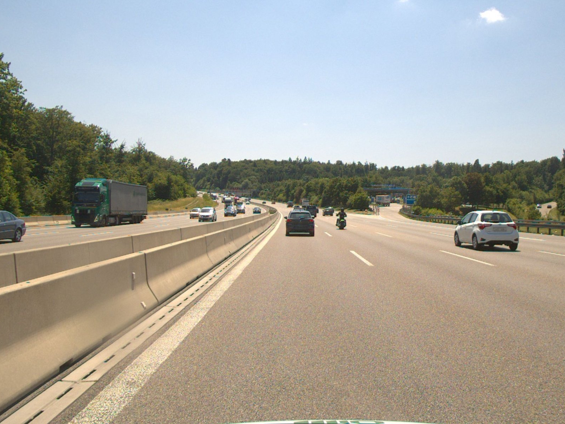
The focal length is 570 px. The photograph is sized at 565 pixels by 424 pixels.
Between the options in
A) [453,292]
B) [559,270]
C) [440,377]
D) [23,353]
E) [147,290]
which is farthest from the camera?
[559,270]

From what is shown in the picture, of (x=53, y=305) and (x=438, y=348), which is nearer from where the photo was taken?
(x=53, y=305)

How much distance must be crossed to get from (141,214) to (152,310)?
55.9 metres

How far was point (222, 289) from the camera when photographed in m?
11.6

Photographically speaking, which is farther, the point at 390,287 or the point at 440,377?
the point at 390,287

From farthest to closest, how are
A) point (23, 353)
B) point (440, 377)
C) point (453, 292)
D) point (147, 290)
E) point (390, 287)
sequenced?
point (390, 287), point (453, 292), point (147, 290), point (440, 377), point (23, 353)

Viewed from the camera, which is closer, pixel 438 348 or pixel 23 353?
pixel 23 353

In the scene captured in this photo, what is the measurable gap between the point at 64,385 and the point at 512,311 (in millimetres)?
6763

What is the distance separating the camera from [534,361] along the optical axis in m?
5.88

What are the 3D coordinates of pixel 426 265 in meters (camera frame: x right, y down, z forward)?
(4.31, 1.51, 16.84)

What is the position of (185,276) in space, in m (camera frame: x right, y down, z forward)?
(-1.95, 1.24, 11.67)

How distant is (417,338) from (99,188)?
4769cm

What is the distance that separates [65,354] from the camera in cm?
556

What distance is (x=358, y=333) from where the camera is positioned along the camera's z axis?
742 centimetres

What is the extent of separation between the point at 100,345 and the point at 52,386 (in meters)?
1.22

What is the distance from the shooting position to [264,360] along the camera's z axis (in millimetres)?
5980

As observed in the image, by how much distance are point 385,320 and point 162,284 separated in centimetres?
390

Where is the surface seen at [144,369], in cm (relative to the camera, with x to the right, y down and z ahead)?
(-134, 146, 564)

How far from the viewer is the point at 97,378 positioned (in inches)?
214

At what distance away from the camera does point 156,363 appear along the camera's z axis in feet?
19.3

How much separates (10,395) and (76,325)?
1648 mm

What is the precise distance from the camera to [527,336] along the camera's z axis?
23.3 feet

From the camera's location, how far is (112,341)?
6796mm
